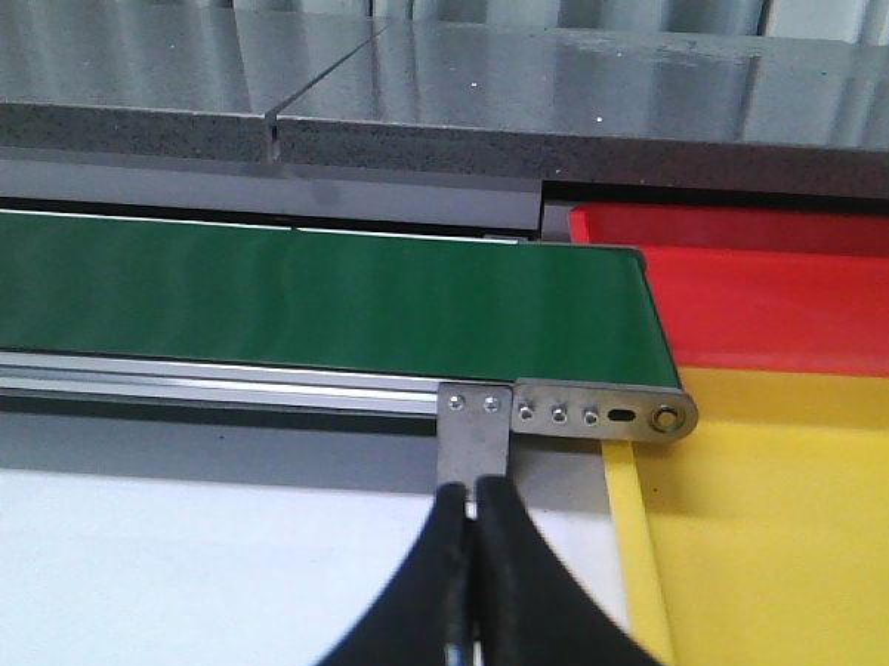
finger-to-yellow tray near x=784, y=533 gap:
0.270 meters
